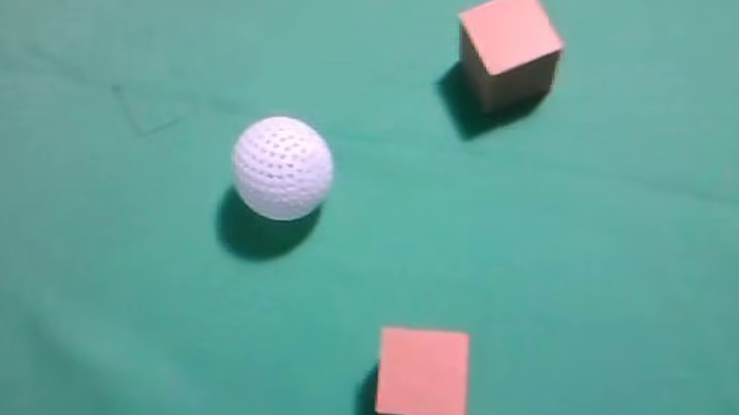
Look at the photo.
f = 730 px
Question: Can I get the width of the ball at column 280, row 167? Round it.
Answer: 4 centimetres

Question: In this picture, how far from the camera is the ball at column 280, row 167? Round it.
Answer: 28 centimetres

